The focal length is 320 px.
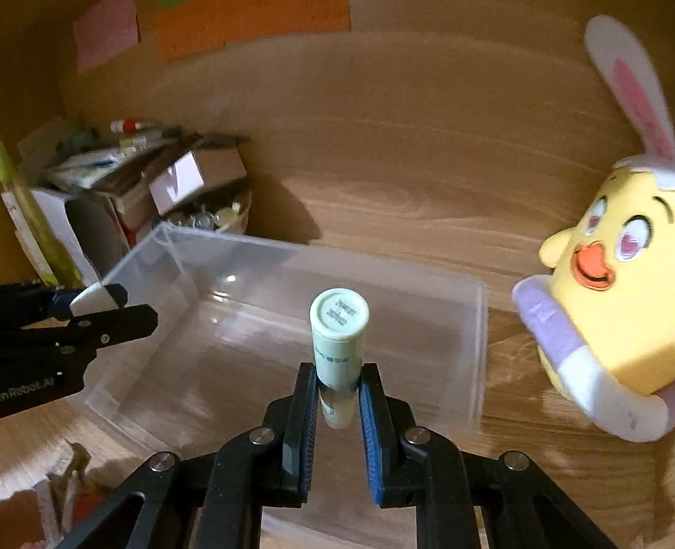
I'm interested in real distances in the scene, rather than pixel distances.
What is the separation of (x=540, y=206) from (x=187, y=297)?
1.082 ft

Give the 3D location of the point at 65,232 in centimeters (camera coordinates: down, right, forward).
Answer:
(-5.0, -28.6, 24.9)

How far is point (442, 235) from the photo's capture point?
11.56 inches

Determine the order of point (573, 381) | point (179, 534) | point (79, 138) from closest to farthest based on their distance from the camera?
1. point (179, 534)
2. point (573, 381)
3. point (79, 138)

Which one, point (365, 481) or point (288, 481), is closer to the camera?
point (288, 481)

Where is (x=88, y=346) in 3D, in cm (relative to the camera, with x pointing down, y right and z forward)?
(3.1, -11.5, 11.3)

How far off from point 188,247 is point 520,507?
0.27 meters

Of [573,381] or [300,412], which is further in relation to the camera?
[573,381]

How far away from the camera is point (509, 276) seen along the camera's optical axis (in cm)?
28.9

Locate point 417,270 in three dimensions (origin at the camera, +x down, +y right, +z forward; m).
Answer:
(-0.003, 0.048, 0.193)

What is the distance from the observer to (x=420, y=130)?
0.784ft

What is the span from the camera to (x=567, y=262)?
0.18m

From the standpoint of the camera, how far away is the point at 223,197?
0.30m

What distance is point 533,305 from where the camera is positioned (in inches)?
6.82

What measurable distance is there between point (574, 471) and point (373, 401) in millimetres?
189

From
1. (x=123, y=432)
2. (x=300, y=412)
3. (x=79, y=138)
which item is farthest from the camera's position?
(x=79, y=138)

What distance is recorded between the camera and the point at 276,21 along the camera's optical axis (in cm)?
20.7

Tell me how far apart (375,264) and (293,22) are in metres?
0.21

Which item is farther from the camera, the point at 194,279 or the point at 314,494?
the point at 194,279

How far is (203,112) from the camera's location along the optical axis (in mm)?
286

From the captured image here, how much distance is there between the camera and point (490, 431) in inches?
7.12

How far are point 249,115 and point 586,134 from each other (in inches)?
11.76

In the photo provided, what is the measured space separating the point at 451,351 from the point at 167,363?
8.87 inches
